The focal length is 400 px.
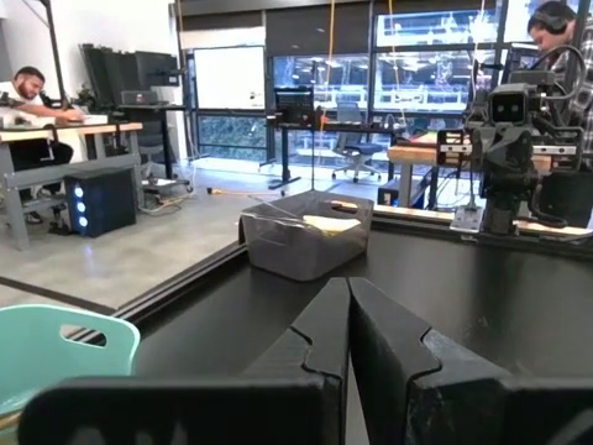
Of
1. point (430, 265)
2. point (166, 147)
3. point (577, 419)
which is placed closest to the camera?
point (577, 419)

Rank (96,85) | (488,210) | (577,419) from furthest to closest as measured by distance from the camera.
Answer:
(96,85) > (488,210) > (577,419)

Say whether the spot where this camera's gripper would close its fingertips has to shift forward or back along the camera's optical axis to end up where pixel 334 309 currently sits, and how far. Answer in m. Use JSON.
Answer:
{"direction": "back", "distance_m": 0.026}

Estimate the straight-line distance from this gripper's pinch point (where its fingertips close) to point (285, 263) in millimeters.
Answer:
456

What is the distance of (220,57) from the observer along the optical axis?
4925 millimetres

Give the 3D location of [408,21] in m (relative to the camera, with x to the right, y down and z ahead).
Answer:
(1.140, -2.042, 4.030)

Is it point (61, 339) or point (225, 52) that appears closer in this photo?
point (61, 339)

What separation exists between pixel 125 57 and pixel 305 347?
14.589ft

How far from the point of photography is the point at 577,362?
373mm

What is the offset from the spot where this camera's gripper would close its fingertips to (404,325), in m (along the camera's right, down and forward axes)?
(0.006, -0.001, -0.035)

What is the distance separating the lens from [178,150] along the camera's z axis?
16.394 feet

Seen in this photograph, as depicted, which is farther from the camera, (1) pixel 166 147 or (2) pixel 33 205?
(1) pixel 166 147

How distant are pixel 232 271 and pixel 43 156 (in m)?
3.21

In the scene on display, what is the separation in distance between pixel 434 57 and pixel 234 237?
8.940ft

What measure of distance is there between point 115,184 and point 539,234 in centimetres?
320.8

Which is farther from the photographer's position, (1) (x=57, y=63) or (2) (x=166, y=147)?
(2) (x=166, y=147)

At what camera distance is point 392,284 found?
0.54 meters

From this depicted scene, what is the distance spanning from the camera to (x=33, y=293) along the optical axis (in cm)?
231.8

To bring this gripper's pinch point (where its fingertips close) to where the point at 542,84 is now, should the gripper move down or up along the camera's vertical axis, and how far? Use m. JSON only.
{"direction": "up", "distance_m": 0.220}

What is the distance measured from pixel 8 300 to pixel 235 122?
133.82 inches

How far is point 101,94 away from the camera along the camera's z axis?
389.0cm

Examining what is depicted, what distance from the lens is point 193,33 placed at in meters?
5.01

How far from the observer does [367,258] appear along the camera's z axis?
633 mm

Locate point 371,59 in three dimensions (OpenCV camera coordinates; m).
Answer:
(0.800, -1.730, 4.243)

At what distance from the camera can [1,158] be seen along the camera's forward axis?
279.6 cm

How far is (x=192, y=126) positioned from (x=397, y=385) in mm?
5509

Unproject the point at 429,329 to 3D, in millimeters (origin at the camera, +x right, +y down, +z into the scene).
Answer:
(25, 20, 73)
